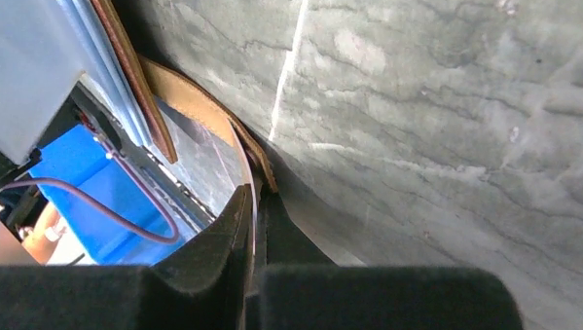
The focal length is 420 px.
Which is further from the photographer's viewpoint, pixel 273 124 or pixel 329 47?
pixel 273 124

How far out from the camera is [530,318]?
0.270ft

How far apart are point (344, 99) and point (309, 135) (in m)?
0.023

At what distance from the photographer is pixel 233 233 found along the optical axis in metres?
0.097

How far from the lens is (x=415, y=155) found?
0.244 ft

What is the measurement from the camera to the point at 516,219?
0.219ft

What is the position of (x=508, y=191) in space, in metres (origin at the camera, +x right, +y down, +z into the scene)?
(0.032, 0.004, 0.064)

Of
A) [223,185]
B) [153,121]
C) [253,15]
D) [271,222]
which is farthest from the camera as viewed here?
[223,185]

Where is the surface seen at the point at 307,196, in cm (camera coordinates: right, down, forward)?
(0.5, 0.9, 12.9)

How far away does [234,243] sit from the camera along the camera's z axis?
0.299ft

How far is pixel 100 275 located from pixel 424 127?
5.2 centimetres

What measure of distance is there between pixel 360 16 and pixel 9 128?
0.560ft

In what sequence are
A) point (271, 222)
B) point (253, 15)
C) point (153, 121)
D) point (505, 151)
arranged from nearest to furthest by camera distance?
point (505, 151) → point (253, 15) → point (271, 222) → point (153, 121)

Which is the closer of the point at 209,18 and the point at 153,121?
the point at 209,18

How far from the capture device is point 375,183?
92 mm

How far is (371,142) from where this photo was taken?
0.270 ft

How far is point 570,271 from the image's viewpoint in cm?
6.5

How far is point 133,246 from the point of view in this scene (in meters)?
0.589

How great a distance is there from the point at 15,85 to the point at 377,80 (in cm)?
15.8

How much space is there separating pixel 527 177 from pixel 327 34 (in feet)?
0.121

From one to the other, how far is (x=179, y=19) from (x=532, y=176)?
93 millimetres

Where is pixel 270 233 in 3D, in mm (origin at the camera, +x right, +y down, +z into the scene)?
(-5, 15, 97)

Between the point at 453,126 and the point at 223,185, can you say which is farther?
the point at 223,185
